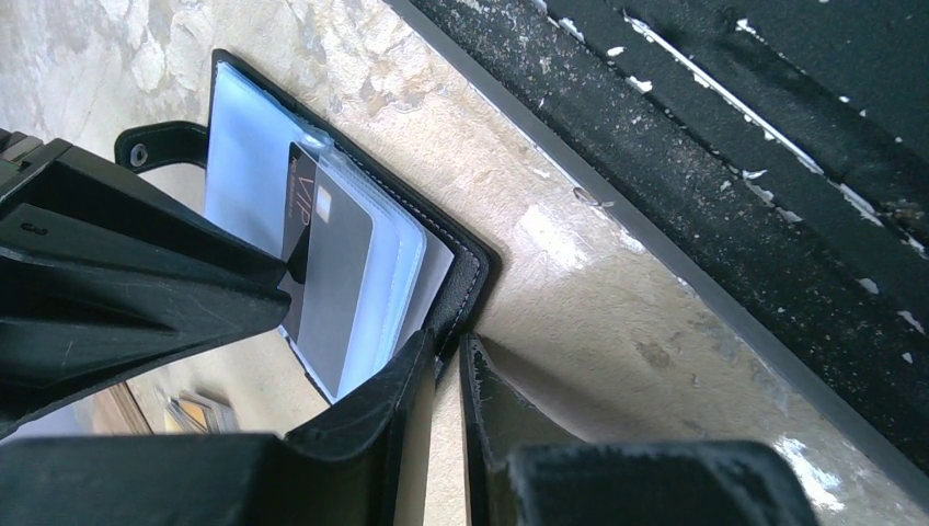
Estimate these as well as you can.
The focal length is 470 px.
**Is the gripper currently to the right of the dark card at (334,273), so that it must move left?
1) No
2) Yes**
2

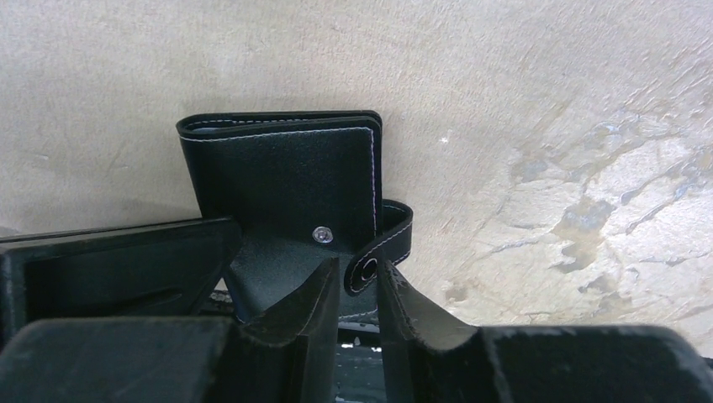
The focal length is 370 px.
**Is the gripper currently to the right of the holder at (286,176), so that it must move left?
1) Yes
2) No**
1

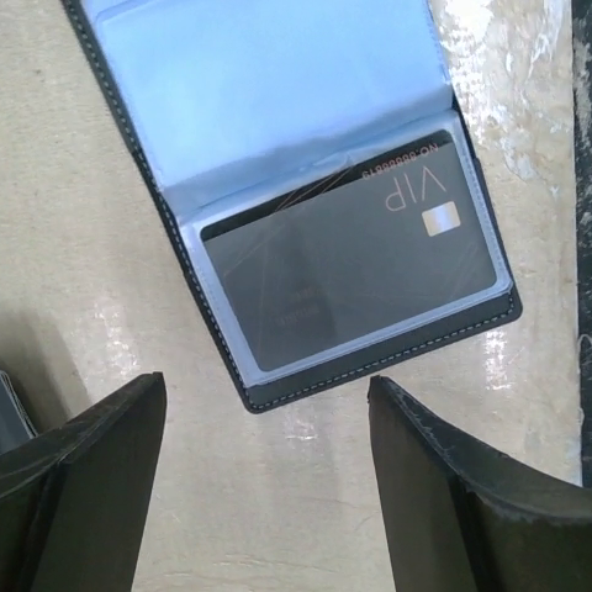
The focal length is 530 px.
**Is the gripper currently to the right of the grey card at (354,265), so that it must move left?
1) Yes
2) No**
2

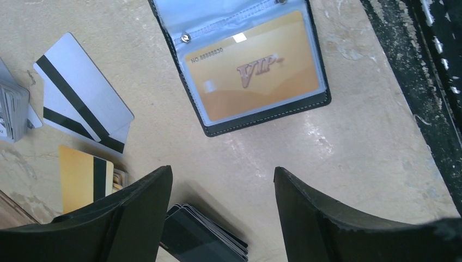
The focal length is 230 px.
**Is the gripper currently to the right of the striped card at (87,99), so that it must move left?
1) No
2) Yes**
2

